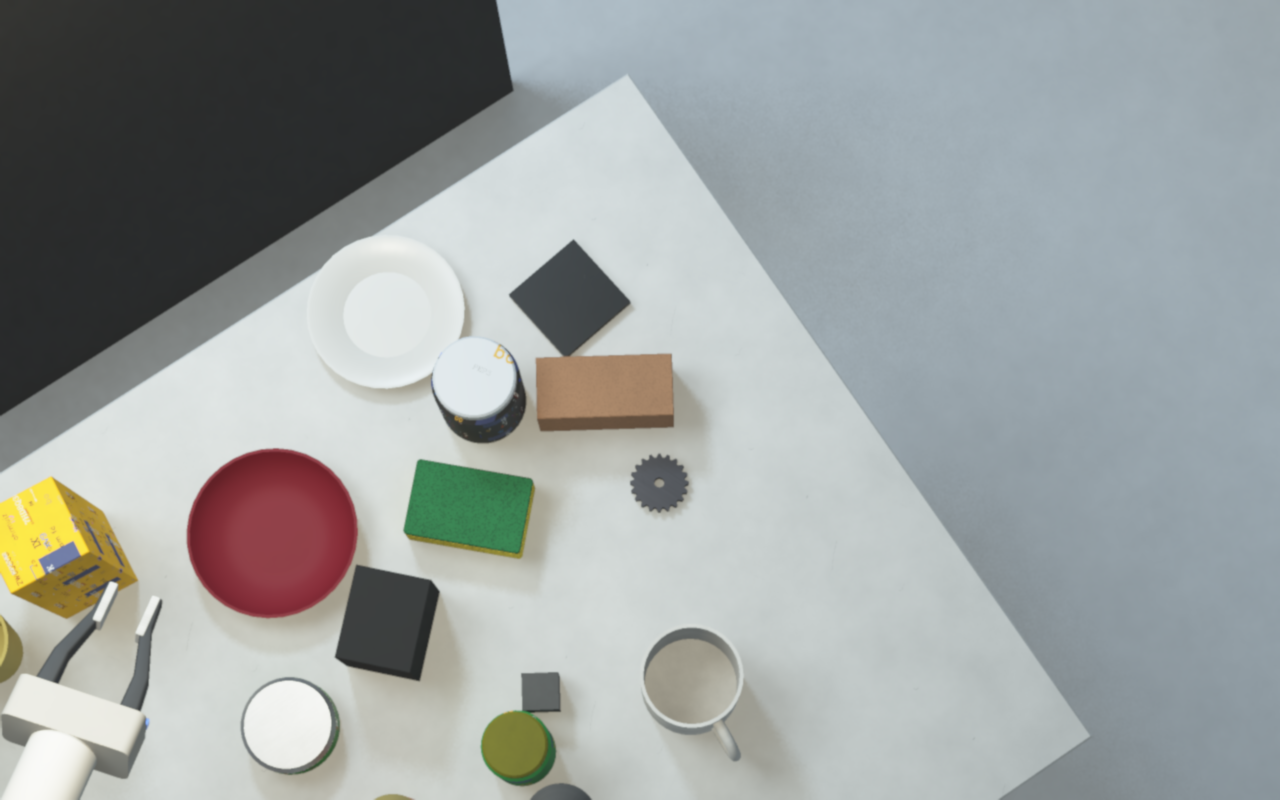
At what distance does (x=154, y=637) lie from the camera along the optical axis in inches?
84.94

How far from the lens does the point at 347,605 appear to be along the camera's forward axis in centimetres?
207.7

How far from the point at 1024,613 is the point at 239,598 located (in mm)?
1177

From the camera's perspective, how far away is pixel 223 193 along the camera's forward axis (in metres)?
2.815

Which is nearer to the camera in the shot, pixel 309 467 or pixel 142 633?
pixel 142 633

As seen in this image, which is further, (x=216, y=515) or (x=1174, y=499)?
(x=1174, y=499)

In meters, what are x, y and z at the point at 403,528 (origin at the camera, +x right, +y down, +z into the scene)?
(-0.212, 0.115, 2.136)

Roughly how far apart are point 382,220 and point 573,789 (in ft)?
4.141

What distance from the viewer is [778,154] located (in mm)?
3089

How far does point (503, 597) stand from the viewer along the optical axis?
85.10 inches

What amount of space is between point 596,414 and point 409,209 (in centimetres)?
101.6

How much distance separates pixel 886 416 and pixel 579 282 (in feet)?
2.941

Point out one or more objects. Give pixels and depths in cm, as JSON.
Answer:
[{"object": "jar", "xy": [479, 389], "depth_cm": 208.4}, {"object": "plate", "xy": [384, 311], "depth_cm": 221.3}]

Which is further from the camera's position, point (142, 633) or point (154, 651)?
point (154, 651)

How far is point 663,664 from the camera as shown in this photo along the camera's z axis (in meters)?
2.144

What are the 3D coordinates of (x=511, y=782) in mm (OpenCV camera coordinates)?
(-111, 331, 2056)

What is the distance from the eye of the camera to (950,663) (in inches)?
84.44

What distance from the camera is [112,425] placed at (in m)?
2.198
